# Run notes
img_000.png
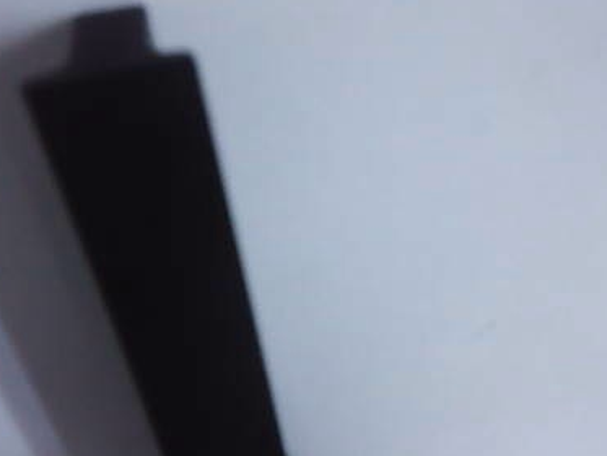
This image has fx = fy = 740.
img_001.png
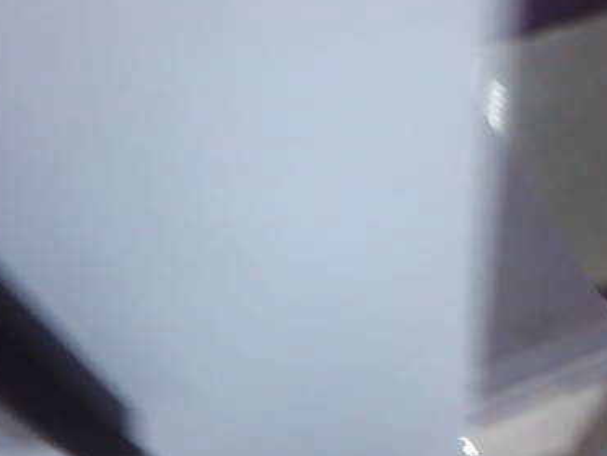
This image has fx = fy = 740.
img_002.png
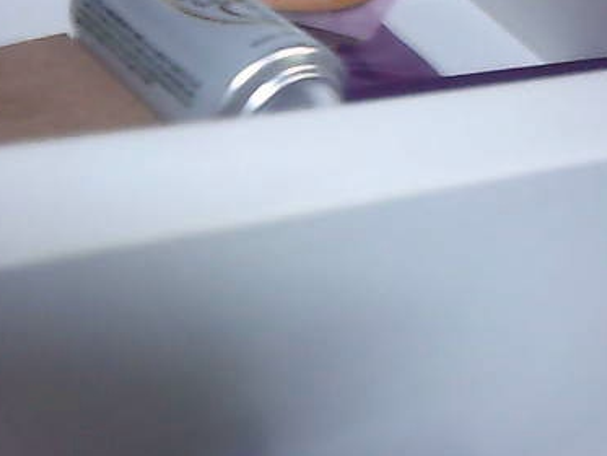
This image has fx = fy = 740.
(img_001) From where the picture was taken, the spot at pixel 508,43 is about 160 centimeters away.
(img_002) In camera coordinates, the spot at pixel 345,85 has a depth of 26 centimeters.
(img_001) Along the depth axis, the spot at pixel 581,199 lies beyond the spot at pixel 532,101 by 42 centimeters.
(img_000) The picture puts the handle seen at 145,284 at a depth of 7 centimeters.
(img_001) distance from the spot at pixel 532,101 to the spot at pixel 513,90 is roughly 8 centimeters
